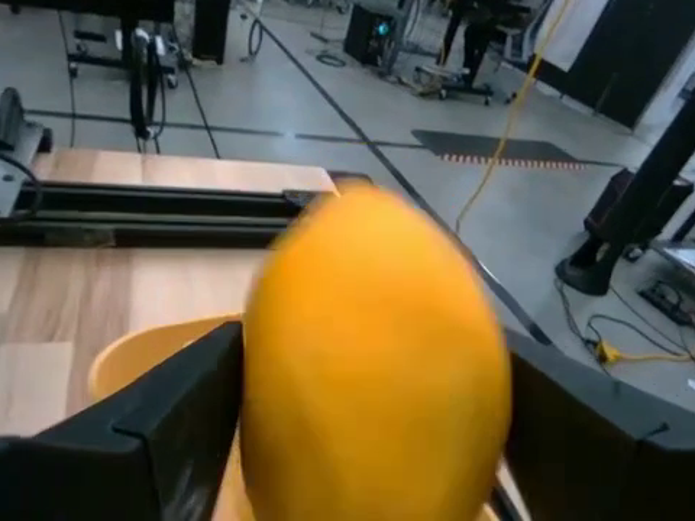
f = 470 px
the yellow fruit at column 375, row 355 depth: 0.08m
measured distance the yellow fruit at column 375, row 355 to the spot at column 585, row 49: 6.11m
the spot at column 287, row 471 range from camera: 0.08m
real distance the spot at column 497, row 417 to the spot at column 204, row 47: 3.82m
farther from viewpoint the spot at column 571, row 171 vs the spot at column 497, row 417: The spot at column 571, row 171
the spot at column 204, row 47 observed depth: 3.38m
